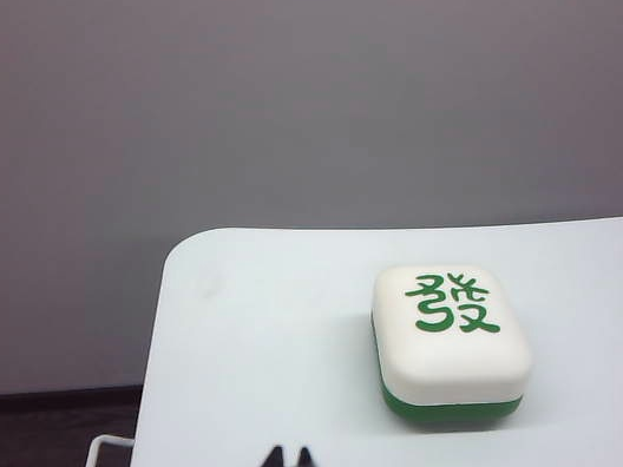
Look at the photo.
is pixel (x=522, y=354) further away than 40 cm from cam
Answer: No.
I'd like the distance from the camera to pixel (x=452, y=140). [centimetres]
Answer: Its depth is about 83.6 cm.
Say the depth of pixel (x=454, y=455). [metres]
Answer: Approximately 0.307 m.
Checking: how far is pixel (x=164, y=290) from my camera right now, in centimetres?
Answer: About 42.7 cm.
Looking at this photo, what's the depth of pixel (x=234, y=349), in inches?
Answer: Somewhere near 14.7 in.
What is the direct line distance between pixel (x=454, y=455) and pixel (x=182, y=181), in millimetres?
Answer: It's about 639 mm.
